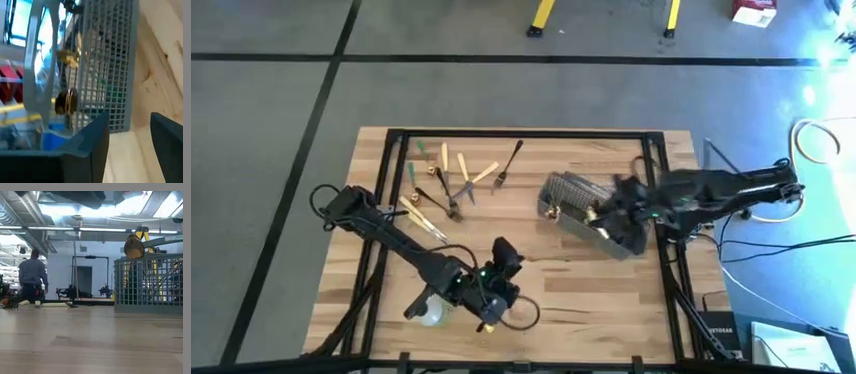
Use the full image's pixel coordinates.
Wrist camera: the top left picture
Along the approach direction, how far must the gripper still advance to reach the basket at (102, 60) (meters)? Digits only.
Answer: 0.228
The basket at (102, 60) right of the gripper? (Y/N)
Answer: N.
